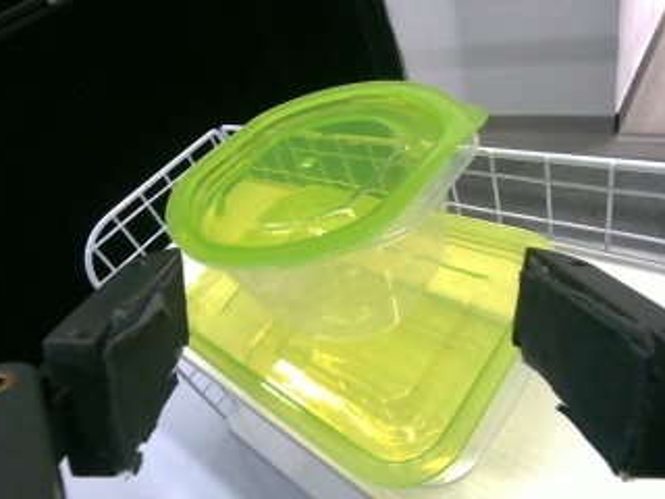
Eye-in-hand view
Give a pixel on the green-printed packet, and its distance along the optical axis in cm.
not in the image
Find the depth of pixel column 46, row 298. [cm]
112.2 cm
